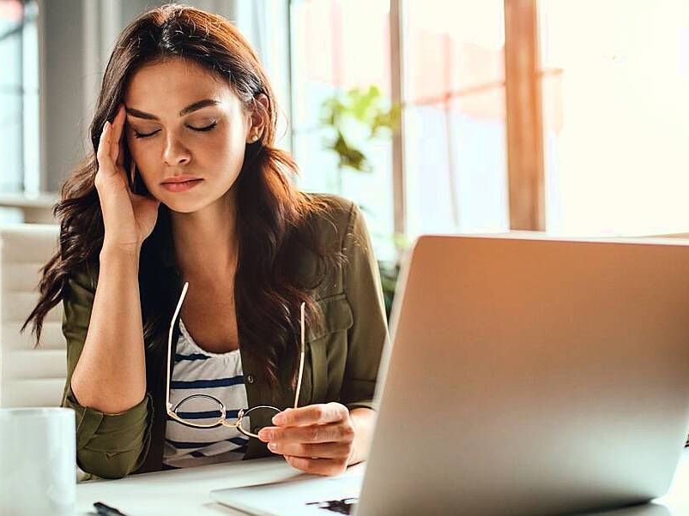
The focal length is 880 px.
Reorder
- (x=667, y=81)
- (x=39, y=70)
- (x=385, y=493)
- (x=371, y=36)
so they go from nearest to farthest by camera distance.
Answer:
(x=385, y=493)
(x=667, y=81)
(x=371, y=36)
(x=39, y=70)

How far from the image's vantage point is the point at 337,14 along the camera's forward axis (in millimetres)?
3843

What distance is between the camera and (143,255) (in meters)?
1.38

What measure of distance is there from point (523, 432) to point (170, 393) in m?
0.73

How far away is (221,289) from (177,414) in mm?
224

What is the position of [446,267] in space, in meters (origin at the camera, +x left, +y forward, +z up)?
(-0.07, 0.58, -0.01)

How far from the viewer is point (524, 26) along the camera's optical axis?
2.90 metres

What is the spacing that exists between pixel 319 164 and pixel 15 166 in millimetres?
2127

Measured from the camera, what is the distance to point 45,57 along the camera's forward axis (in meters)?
5.01

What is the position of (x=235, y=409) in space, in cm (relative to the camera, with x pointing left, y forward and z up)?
(16, 131, -23)

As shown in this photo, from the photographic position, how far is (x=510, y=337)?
0.63 metres

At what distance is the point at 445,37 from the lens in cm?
333

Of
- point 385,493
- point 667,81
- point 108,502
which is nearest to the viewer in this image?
point 385,493

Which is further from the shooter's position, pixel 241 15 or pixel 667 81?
pixel 241 15

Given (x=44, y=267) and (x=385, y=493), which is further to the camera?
(x=44, y=267)

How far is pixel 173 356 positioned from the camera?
1.30 meters

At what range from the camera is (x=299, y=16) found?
4.05 m

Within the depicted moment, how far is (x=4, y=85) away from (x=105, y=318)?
171 inches

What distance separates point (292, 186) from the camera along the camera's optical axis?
1.51 m

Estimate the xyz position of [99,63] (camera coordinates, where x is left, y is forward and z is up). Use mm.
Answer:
(1311, 4647, 1043)

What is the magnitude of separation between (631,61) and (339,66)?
153 centimetres

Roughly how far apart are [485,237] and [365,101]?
2.70 m

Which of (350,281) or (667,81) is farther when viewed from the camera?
(667,81)
